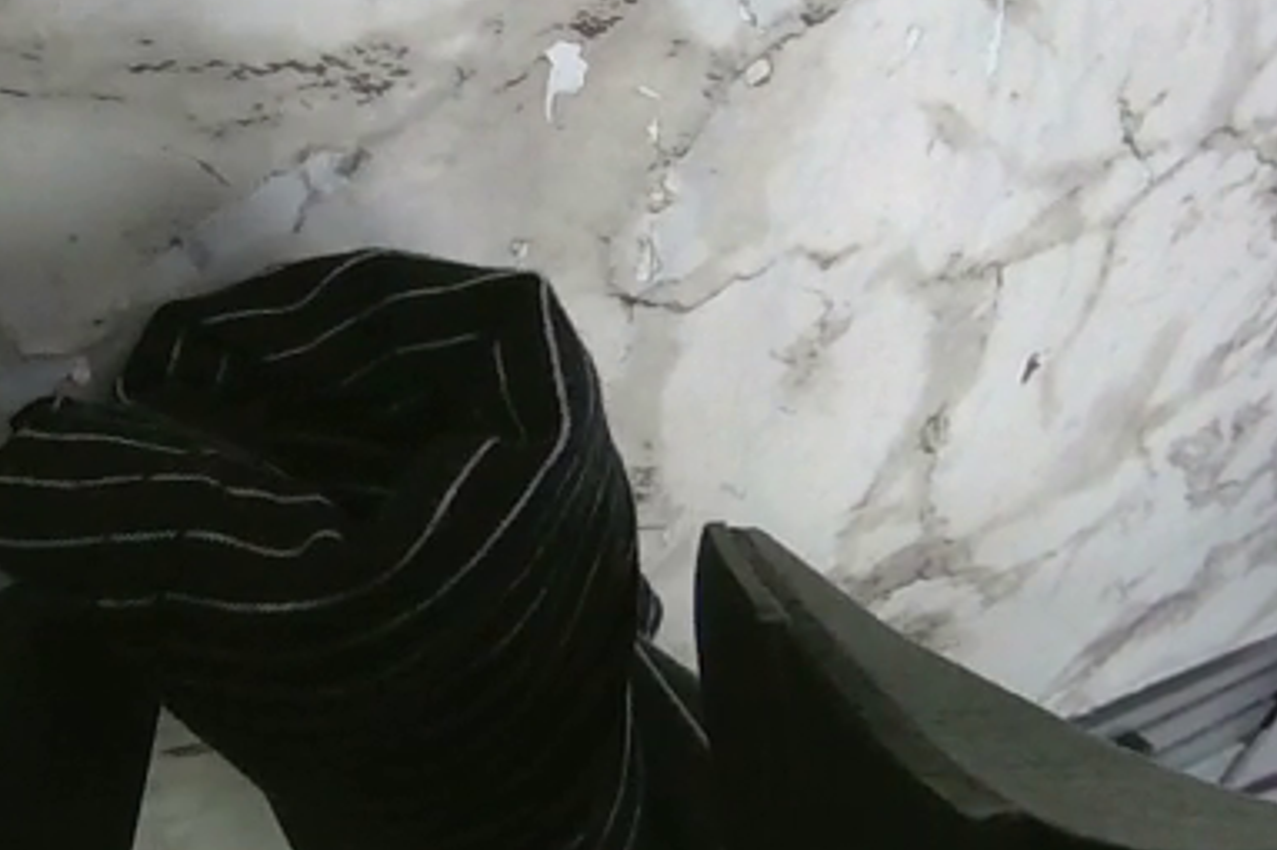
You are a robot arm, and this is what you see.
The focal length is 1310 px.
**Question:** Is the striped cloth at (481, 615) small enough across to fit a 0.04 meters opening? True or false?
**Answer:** False

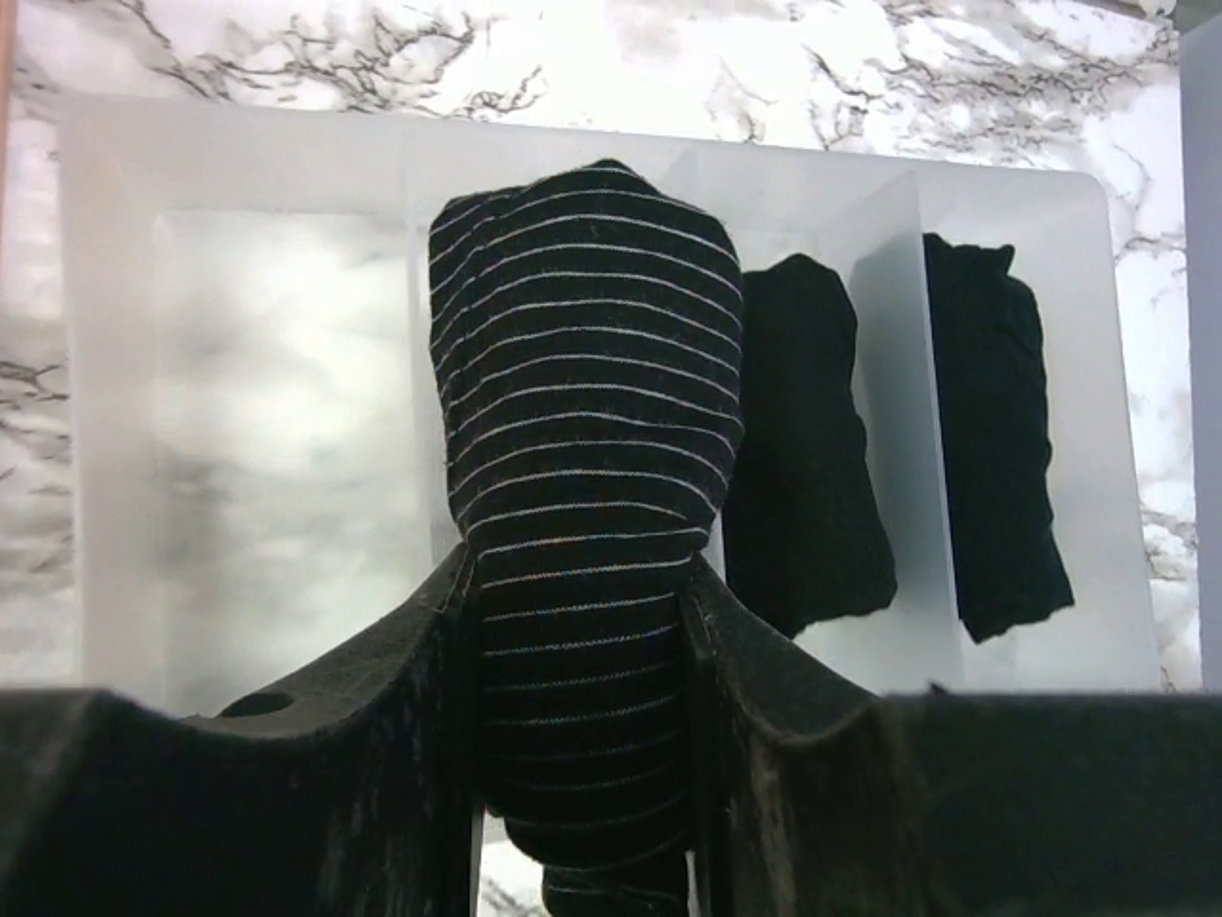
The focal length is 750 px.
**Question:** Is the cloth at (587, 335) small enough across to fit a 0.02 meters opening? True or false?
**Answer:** False

